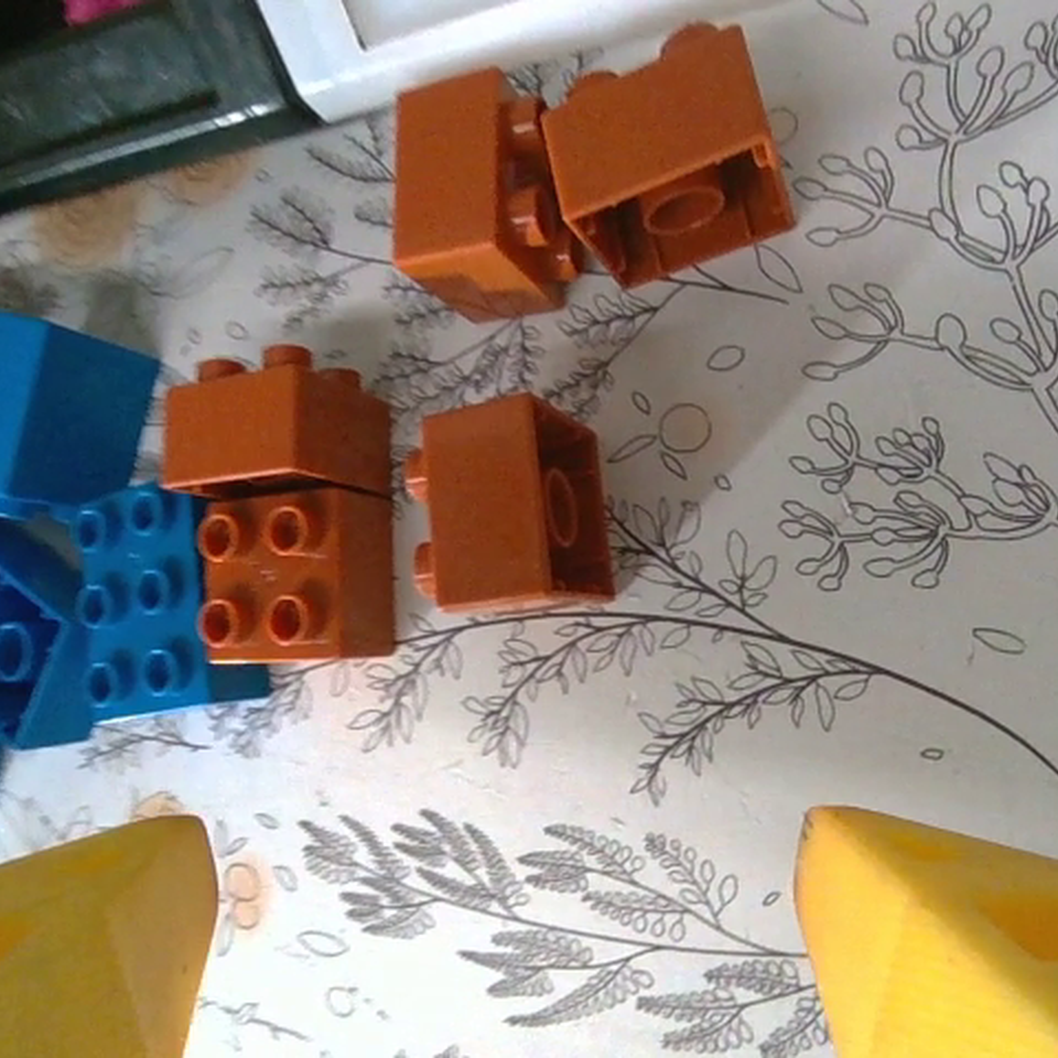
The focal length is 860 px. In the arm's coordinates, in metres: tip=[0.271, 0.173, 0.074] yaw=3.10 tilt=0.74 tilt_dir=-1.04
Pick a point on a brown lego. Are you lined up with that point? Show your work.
Brown lego: pixel (505, 472)
Where the gripper would land if lowered straight down: (659, 785)
Error right in the picture ~ -0.012 m
Error up in the picture ~ 0.050 m
Picture right, in the arm's axes = (cos(yaw), sin(yaw)) = (cos(3.10), sin(3.10)) = (-0.999, 0.042)
Picture up, in the arm's axes = (-sin(yaw), cos(yaw)) = (-0.042, -0.999)
Move = error right * picture right + error up * picture up = -0.012 * (-0.999, 0.042) + 0.050 * (-0.042, -0.999) = (0.010, -0.050) m
Target = tip + move = (0.271, 0.173) + (0.010, -0.050) = (0.281, 0.123) m
Distance to move = sqrt(0.010**2 + (-0.050)**2) = 0.051 m
Lined up (within 0.02 m)? 0.051 >= 0.02, so no
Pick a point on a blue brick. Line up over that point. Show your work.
Blue brick: pixel (139, 600)
Where the gripper would land if lowered straight down: (659, 785)
Error right in the picture ~ -0.097 m
Error up in the picture ~ 0.035 m
Picture right, in the arm's axes = (cos(yaw), sin(yaw)) = (cos(3.10), sin(3.10)) = (-0.999, 0.042)
Picture up, in the arm's axes = (-sin(yaw), cos(yaw)) = (-0.042, -0.999)
Move = error right * picture right + error up * picture up = -0.097 * (-0.999, 0.042) + 0.035 * (-0.042, -0.999) = (0.095, -0.039) m
Target = tip + move = (0.271, 0.173) + (0.095, -0.039) = (0.366, 0.134) m
Distance to move = sqrt(0.095**2 + (-0.039)**2) = 0.103 m
Lined up to begin with (within 0.02 m)? 0.103 >= 0.02, so no
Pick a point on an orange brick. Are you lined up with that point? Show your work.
Orange brick: pixel (276, 428)
Where the gripper would land if lowered straight down: (659, 785)
Error right in the picture ~ -0.056 m
Error up in the picture ~ 0.062 m
Picture right, in the arm's axes = (cos(yaw), sin(yaw)) = (cos(3.10), sin(3.10)) = (-0.999, 0.042)
Picture up, in the arm's axes = (-sin(yaw), cos(yaw)) = (-0.042, -0.999)
Move = error right * picture right + error up * picture up = -0.056 * (-0.999, 0.042) + 0.062 * (-0.042, -0.999) = (0.053, -0.064) m
Target = tip + move = (0.271, 0.173) + (0.053, -0.064) = (0.324, 0.109) m
Distance to move = sqrt(0.053**2 + (-0.064)**2) = 0.083 m
Lined up (within 0.02 m)? 0.083 >= 0.02, so no
